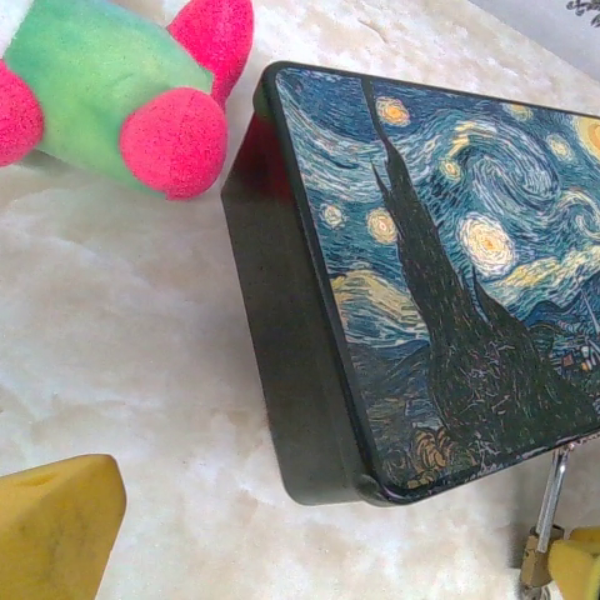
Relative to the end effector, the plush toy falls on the left.
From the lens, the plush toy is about 7.4 in away.
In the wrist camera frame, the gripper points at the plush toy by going up.
